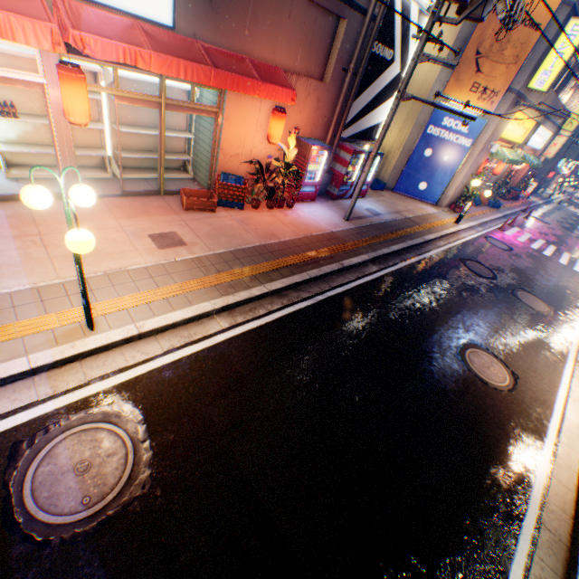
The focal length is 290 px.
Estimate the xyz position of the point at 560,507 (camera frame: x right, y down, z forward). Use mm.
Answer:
(4365, 3505, 4664)

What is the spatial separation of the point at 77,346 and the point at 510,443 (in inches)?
299

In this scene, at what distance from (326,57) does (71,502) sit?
12050 mm

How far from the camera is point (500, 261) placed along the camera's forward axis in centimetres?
1302

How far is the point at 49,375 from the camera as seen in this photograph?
4.03 meters

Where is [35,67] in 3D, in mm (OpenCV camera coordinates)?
(-5746, -5029, 6555)

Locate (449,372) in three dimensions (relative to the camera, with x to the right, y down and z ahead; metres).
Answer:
(3.54, 1.84, 6.42)

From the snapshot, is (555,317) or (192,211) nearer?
(192,211)

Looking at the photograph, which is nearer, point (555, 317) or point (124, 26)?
point (124, 26)

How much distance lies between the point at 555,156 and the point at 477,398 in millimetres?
40422

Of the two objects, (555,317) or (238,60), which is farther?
(555,317)

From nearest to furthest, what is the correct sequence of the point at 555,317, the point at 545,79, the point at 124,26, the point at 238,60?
the point at 124,26, the point at 238,60, the point at 555,317, the point at 545,79

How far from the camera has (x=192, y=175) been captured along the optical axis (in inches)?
392

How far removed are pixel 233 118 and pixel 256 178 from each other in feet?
5.64

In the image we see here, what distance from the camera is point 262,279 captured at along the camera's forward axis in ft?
22.2

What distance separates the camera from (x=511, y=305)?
32.5ft

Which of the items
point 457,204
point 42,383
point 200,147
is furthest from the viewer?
point 457,204

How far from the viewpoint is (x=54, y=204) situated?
22.2 ft

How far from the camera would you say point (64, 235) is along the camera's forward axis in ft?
19.8

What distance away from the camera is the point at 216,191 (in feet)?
28.3

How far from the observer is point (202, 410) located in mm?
4273

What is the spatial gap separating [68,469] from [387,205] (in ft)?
47.1

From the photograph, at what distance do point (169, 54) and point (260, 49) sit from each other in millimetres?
3082
